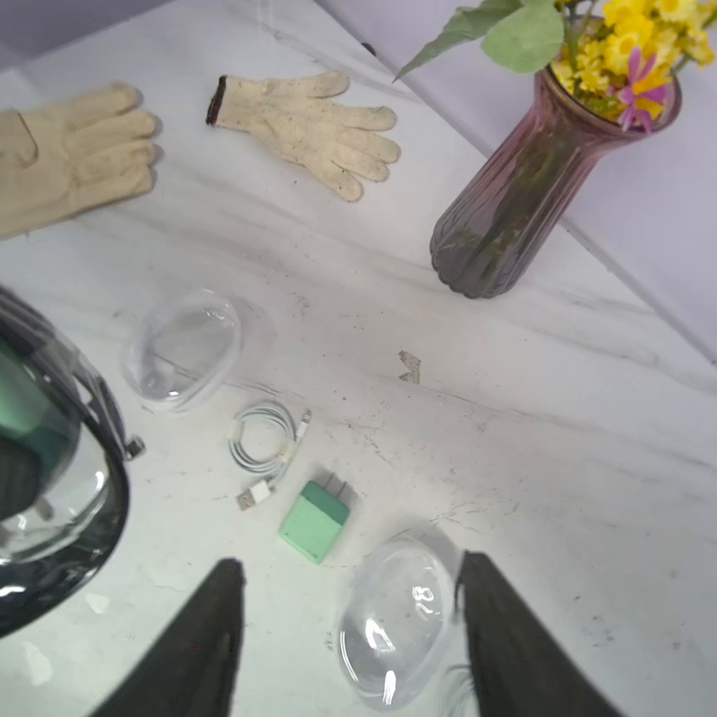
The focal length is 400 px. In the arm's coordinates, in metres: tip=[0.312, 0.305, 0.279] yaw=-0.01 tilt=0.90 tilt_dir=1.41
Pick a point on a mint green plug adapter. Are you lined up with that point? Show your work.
Mint green plug adapter: at (310, 531)
Spot straight below the gripper: (293, 554)
Gap right in the image ≈ 0.011 m
Gap up in the image ≈ 0.016 m
Image right, in the arm's axes = (cos(yaw), sin(yaw)) = (cos(-0.01), sin(-0.01)) = (1.000, -0.010)
Image up, in the arm's axes = (-sin(yaw), cos(yaw)) = (0.010, 1.000)
Move = gap right * image right + gap up * image up = 0.011 * (1.000, -0.010) + 0.016 * (0.010, 1.000) = (0.011, 0.016) m
Goal = tip + move = (0.312, 0.305) + (0.011, 0.016) = (0.323, 0.321) m
Distance to move = sqrt(0.011^2 + 0.016^2) = 0.019 m
Lined up (within 0.02 m)? 0.019 < 0.02, so yes
